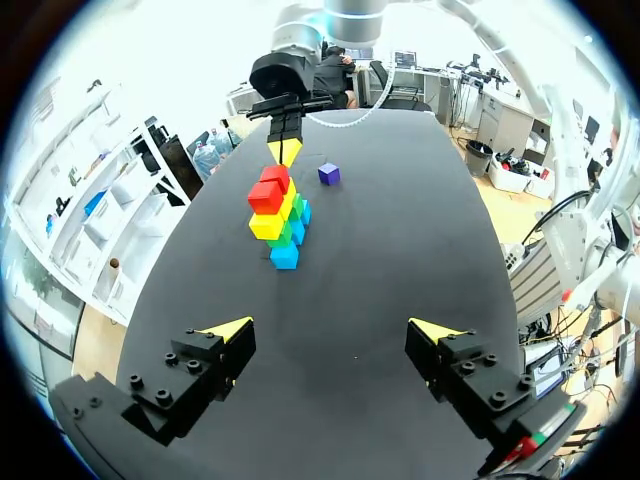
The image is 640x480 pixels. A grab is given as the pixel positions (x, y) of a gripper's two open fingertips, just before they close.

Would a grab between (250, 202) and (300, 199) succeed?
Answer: Yes

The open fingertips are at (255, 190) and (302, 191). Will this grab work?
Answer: Yes

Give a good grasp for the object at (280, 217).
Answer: [[250, 210], [299, 181]]

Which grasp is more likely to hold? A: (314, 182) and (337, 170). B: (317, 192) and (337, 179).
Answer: A

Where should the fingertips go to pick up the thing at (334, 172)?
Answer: [[316, 185], [342, 170]]

